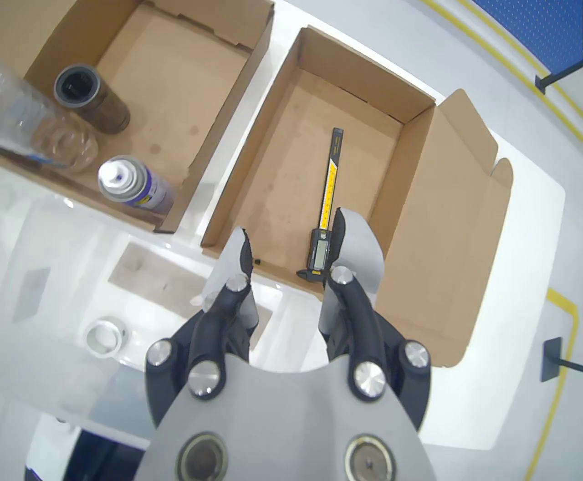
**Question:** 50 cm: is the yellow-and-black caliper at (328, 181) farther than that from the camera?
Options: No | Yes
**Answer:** No

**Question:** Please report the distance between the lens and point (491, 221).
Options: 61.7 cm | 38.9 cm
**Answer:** 38.9 cm

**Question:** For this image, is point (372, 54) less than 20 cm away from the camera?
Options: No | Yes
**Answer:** No

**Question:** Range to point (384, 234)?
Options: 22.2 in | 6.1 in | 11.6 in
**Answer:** 11.6 in

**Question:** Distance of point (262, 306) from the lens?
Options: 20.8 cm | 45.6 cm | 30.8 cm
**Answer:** 30.8 cm

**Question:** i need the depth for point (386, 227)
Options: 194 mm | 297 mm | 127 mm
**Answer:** 297 mm

